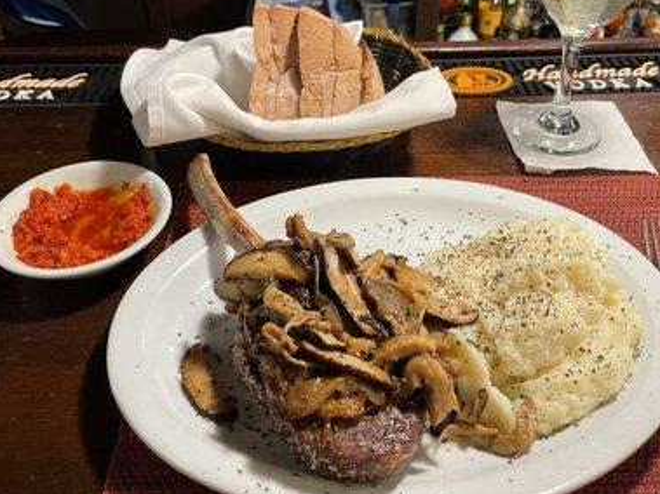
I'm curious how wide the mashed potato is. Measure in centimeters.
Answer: Around 12.2 centimetres
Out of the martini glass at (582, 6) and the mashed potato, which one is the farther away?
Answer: The martini glass
